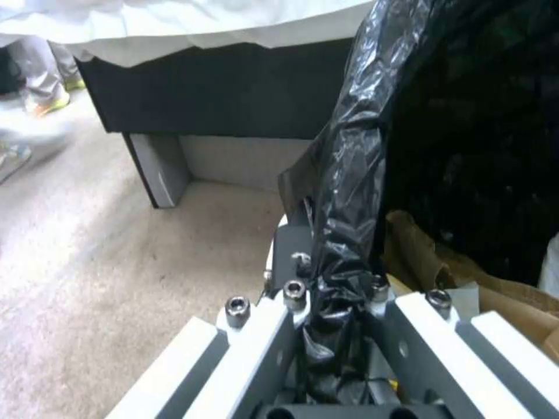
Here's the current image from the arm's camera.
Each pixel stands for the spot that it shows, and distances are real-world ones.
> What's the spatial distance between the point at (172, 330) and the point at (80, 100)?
149.4 cm
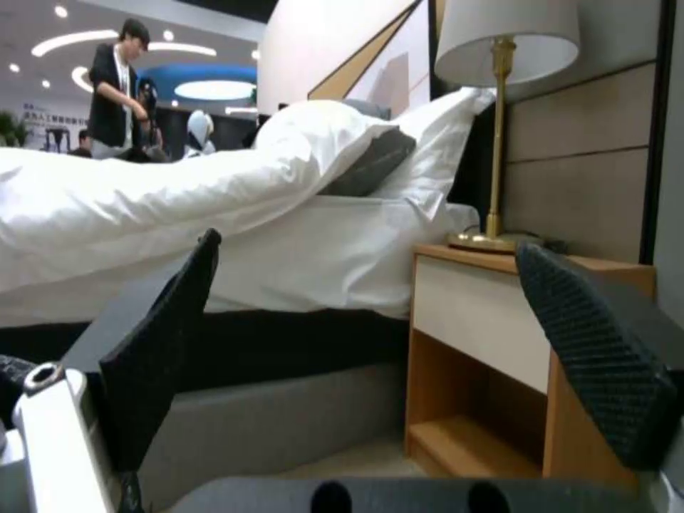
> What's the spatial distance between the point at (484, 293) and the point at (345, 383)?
39.1 cm
